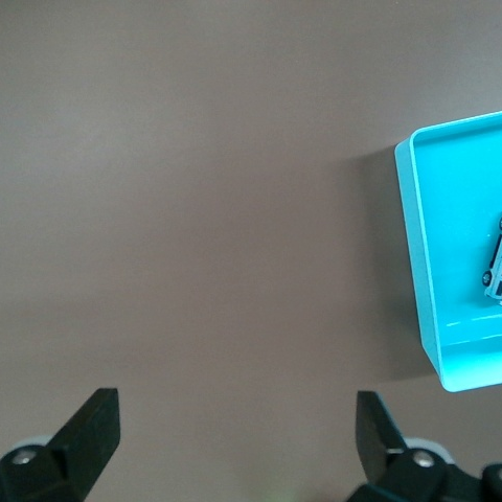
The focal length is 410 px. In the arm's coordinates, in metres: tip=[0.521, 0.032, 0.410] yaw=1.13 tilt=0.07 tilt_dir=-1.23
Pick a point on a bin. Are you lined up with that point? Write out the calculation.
Bin: pixel (419, 268)
Where the gripper would land: (271, 247)
Error right in the image ~ 0.185 m
Error up in the image ~ -0.017 m
Image right, in the arm's axes = (cos(yaw), sin(yaw)) = (cos(1.13), sin(1.13)) = (0.427, 0.904)
Image up, in the arm's axes = (-sin(yaw), cos(yaw)) = (-0.904, 0.427)
Move = error right * image right + error up * image up = 0.185 * (0.427, 0.904) + (-0.017) * (-0.904, 0.427) = (0.094, 0.160) m
New position = tip + move = (0.521, 0.032) + (0.094, 0.160) = (0.615, 0.192) m
Length of the move = sqrt(0.094**2 + 0.160**2) = 0.186 m
Lined up (within 0.02 m)? 0.186 >= 0.02, so no
